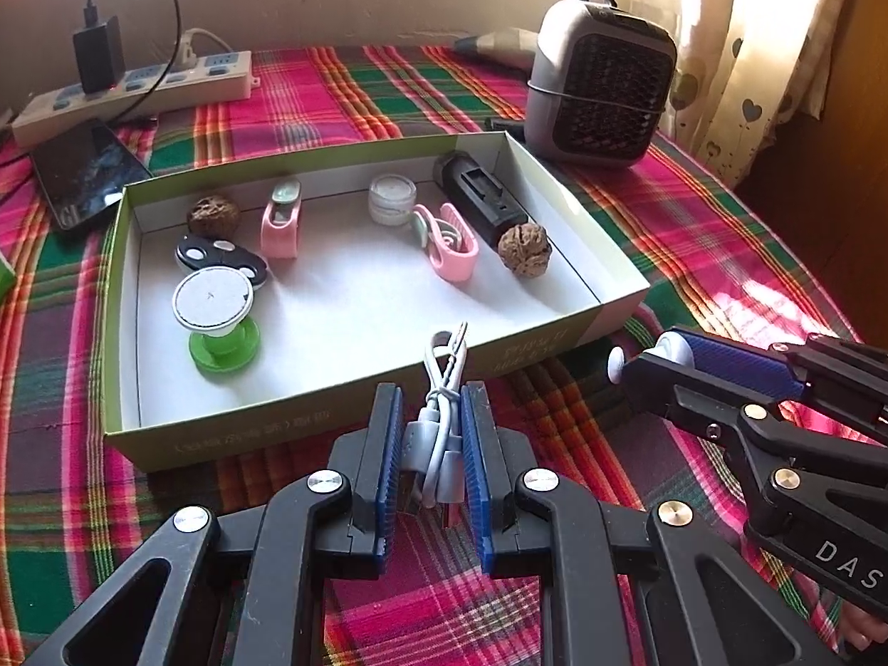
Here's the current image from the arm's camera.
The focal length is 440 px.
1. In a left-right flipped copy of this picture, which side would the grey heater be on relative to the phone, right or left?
Left
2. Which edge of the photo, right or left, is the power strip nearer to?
Left
